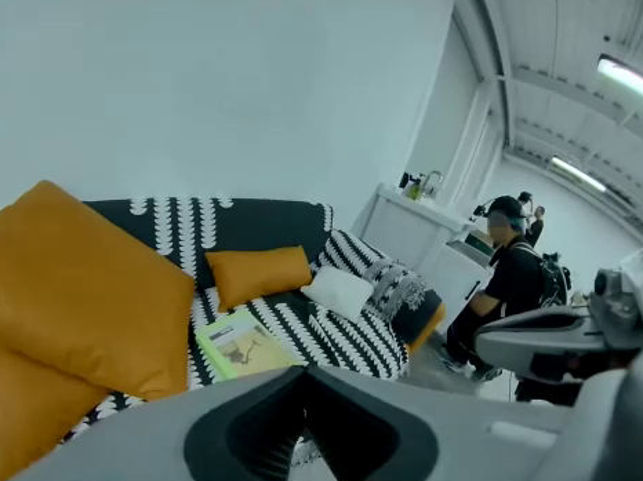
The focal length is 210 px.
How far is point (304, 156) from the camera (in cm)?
76.9
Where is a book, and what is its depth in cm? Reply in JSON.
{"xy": [238, 345], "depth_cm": 48.0}
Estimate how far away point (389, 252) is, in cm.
120.9
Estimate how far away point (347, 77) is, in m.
0.662
